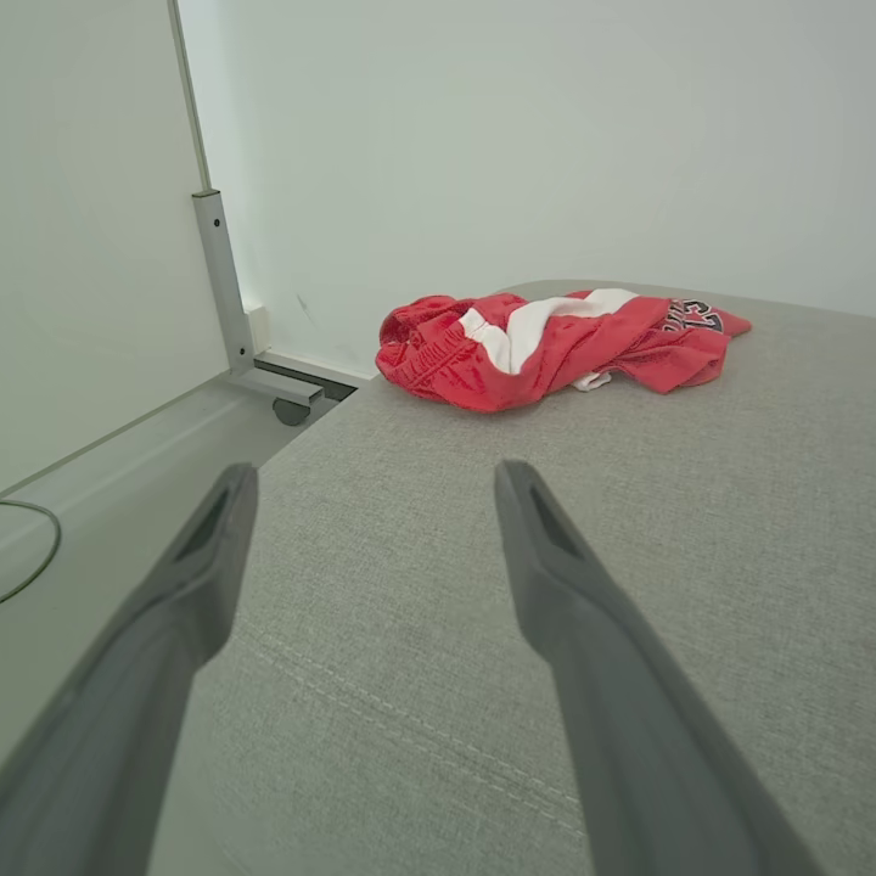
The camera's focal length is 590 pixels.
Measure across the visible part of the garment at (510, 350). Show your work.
True size ≈ 22.9 cm
Endpoints: (376, 357), (727, 341)
Size in the image = √((727 − 376)² + (357 − 341)²) = 351 px
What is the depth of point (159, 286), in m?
0.896
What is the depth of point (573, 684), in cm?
7.7
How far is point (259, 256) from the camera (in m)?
1.005
